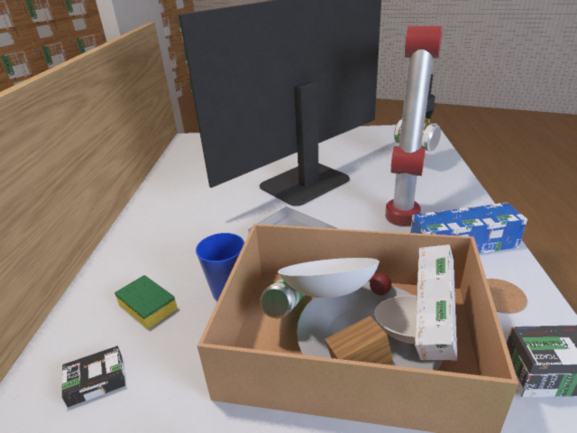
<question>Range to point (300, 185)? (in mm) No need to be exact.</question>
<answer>1170</answer>
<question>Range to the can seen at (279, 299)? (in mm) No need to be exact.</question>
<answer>668</answer>
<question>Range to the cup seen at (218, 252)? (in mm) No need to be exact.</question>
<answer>826</answer>
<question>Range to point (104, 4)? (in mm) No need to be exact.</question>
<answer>1456</answer>
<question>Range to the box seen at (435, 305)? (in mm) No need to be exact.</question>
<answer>616</answer>
